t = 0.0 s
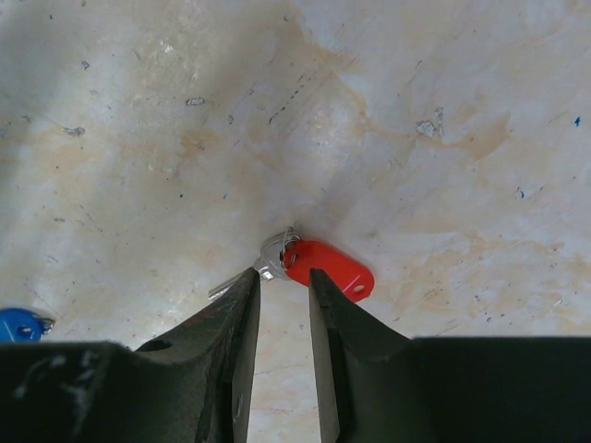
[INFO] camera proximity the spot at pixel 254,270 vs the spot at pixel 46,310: the spot at pixel 254,270
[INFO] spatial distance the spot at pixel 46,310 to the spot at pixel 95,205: 62 millimetres
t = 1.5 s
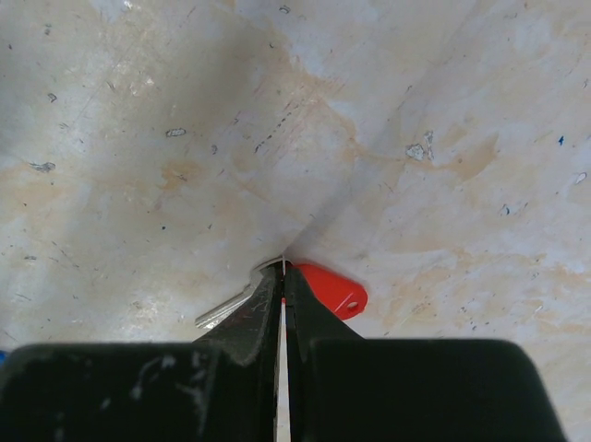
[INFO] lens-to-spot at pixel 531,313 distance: 206 millimetres
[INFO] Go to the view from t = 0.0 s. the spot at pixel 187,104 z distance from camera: 123 millimetres
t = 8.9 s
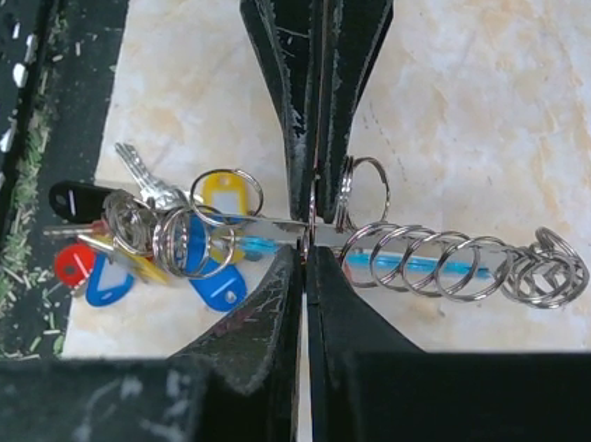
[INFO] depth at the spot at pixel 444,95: 310 millimetres
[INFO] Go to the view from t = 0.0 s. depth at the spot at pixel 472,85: 132 millimetres
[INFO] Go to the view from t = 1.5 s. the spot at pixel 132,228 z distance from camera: 130 millimetres
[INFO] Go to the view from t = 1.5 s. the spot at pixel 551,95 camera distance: 133 millimetres
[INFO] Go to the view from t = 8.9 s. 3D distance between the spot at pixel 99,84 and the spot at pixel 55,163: 48 millimetres
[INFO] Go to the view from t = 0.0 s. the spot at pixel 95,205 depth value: 138 millimetres
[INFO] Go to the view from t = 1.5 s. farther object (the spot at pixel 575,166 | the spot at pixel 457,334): the spot at pixel 457,334
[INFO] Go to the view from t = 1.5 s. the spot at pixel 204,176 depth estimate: 125 millimetres
